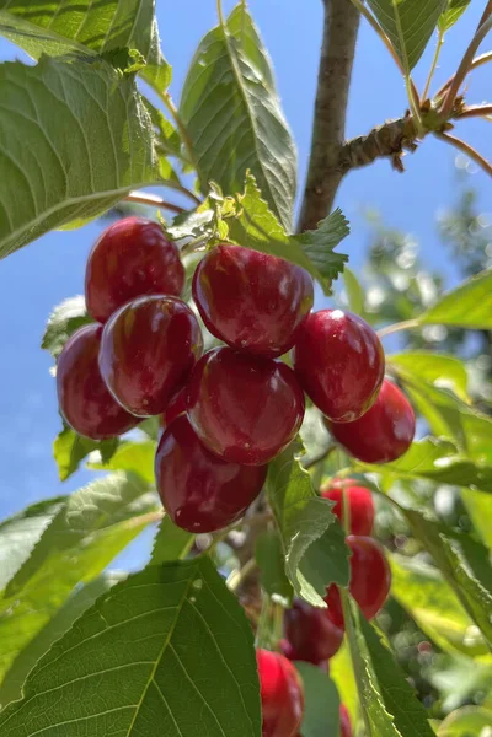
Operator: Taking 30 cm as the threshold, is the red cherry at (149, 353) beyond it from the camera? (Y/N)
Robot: N
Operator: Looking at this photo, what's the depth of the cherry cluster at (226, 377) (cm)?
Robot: That's 22.5 cm.
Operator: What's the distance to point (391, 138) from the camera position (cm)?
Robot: Roughly 28.2 cm from the viewpoint.
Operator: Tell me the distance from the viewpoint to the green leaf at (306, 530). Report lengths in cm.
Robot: Depth: 21.3 cm.
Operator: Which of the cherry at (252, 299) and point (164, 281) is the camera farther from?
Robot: Point (164, 281) is the farther one.
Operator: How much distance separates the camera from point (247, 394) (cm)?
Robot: That's 22.4 cm.
